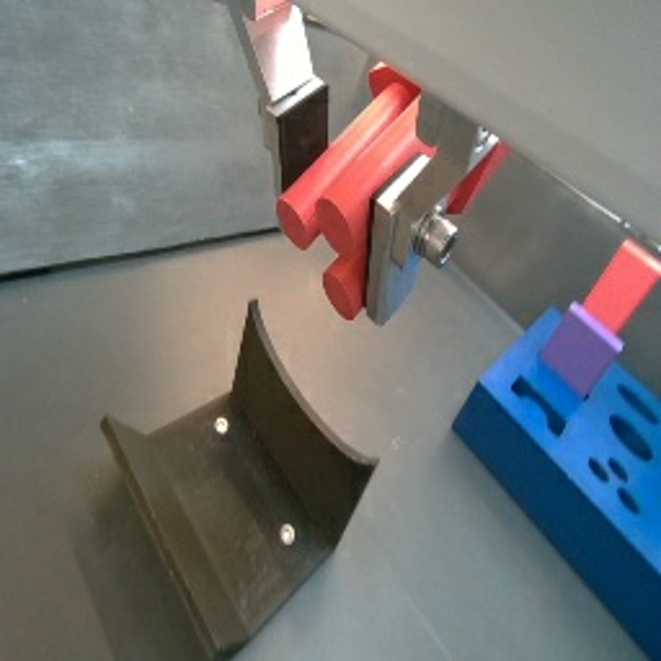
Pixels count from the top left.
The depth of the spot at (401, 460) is 0.34 m.
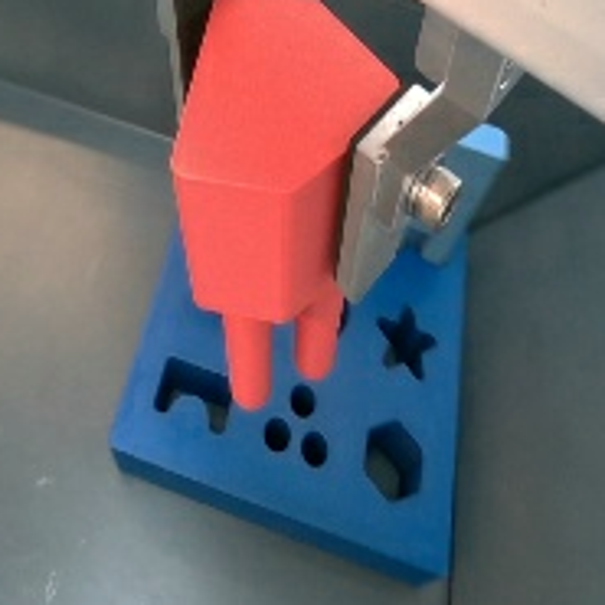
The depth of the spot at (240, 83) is 0.12 m.
